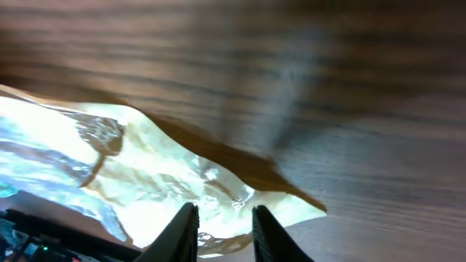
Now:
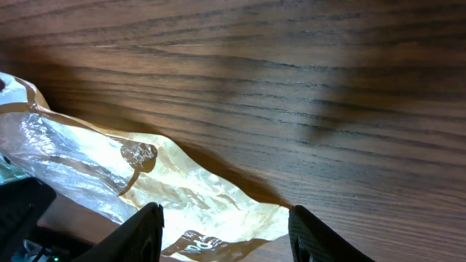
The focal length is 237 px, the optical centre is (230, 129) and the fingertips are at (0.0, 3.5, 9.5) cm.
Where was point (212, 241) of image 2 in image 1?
[203, 238]
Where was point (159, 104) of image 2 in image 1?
[117, 62]
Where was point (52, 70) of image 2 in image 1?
out of view
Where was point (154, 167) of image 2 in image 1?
[122, 148]
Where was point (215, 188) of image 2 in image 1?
[202, 174]
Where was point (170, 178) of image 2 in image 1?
[144, 162]
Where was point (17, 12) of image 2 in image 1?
out of view
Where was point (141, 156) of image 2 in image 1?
[104, 135]
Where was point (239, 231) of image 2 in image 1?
[236, 225]
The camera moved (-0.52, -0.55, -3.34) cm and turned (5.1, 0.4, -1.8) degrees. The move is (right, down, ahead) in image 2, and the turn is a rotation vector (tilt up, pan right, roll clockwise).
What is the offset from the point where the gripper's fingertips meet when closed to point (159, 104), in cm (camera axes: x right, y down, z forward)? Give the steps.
In image 1: (117, 62)
Lens distortion: small
Without the rotation = (117, 62) rotated by (-5.1, -0.4, 1.8) degrees = (119, 81)
Shift in x = 119 - 159 = -40 px
Pixels from centre = 119 - 230 = -111 px
Depth = (focal length * move right - pixels from centre * move ahead) / shift = (237 * (-0.52) - (-111) * (-3.34)) / (-40) = (-123.24 - 370.74) / (-40) = -493.98 / (-40) = 12.3 cm
Right of the camera = (x - centre x) * depth / focal length = (159 - 230) * 12.3 / 237 = -3.7 cm
Down from the camera = (y - centre y) * depth / focal length = (104 - 129) * 12.3 / 237 = -1.3 cm
From the fingertips = (right, down, depth) - fingertips = (-3.7, -1.3, 12.3) - (0.0, 3.5, 9.5) = (-3.7, -4.8, 2.8) cm
Between the fingers? no
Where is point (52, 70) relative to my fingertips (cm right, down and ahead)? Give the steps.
In image 1: out of view, so can't triangulate
Depth ≈ 12.9 cm
Right of the camera = (x - centre x) * depth / focal length = (52 - 230) * 12.9 / 237 = -9.7 cm
Down from the camera = (y - centre y) * depth / focal length = (70 - 129) * 12.9 / 237 = -3.2 cm
From the fingertips = (right, down, depth) - fingertips = (-9.7, -3.2, 12.9) - (0.0, 3.5, 9.5) = (-9.7, -6.7, 3.4) cm
Between the fingers? no
